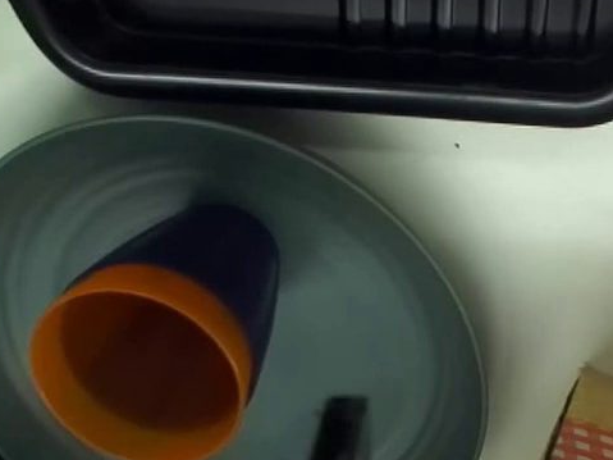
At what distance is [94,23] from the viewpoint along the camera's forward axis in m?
0.386

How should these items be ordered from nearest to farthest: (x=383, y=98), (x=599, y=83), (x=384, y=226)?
(x=599, y=83)
(x=383, y=98)
(x=384, y=226)

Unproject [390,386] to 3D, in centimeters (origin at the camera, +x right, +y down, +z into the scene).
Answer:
(3.9, 7.3, 43.4)

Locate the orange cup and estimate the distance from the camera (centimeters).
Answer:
(142,364), 39.0 centimeters

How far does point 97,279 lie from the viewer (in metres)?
0.329

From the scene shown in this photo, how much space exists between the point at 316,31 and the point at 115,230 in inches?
5.27

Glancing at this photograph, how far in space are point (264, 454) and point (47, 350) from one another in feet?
0.510

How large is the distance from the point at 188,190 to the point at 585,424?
19.2 cm

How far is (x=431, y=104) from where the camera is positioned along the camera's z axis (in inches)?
13.64

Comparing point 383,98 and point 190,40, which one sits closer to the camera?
point 383,98

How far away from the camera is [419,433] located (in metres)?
0.432

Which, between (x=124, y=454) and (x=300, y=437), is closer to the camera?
(x=124, y=454)

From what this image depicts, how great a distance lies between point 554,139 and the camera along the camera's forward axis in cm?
36.7

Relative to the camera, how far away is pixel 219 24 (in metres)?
0.381

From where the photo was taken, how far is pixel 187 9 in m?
0.382

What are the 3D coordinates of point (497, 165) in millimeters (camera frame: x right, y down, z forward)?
(78, -26, 378)

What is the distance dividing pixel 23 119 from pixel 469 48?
0.196 metres

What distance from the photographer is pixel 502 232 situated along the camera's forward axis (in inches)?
15.43
